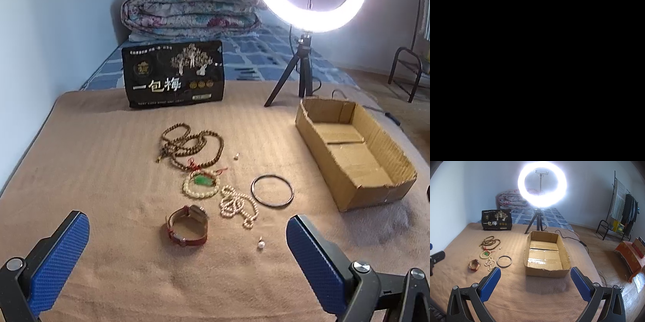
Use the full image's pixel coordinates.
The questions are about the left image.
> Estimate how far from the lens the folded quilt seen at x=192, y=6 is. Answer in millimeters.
1027 millimeters
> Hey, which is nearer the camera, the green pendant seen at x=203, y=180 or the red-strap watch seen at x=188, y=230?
The red-strap watch
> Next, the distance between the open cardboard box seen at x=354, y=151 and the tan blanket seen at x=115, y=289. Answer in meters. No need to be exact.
0.49 meters
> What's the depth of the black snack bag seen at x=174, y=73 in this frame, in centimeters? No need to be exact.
53 centimeters
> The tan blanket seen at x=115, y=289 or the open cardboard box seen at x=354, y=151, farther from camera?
The open cardboard box
